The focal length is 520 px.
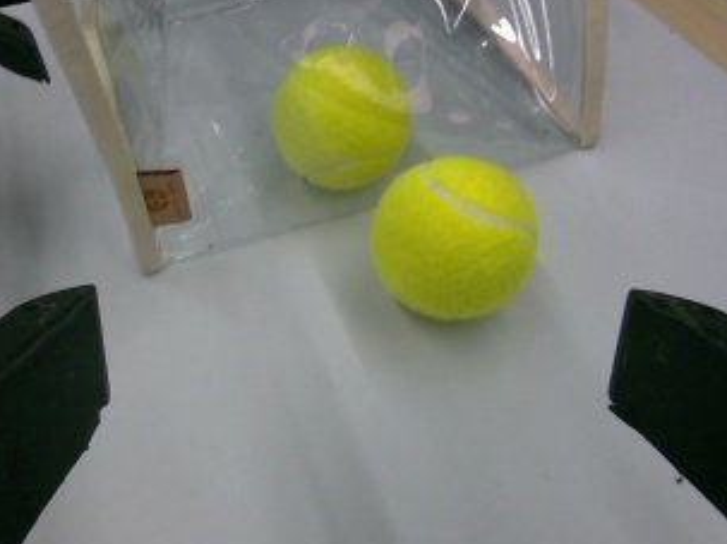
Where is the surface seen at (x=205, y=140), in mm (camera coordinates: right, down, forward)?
(-90, -75, 288)

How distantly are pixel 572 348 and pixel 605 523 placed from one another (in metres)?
0.069

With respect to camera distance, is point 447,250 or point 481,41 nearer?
point 447,250

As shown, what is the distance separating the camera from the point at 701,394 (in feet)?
0.259

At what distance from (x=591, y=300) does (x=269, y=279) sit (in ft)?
0.483

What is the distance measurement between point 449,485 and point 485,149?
17.9 centimetres

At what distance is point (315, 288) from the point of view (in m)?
0.242

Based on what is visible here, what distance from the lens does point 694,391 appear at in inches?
3.15

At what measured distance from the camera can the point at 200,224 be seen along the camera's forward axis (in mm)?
258

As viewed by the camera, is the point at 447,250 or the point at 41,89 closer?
the point at 447,250

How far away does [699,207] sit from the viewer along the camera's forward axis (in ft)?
0.918

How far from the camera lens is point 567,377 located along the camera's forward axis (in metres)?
0.227

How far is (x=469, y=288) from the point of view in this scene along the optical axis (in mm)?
194

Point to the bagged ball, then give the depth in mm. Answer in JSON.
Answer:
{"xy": [341, 116], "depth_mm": 222}

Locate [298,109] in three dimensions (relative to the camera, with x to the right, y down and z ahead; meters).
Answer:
(-0.029, -0.071, 0.226)

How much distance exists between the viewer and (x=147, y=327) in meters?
0.226

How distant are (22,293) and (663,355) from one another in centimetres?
25.3

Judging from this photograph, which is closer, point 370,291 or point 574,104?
point 370,291
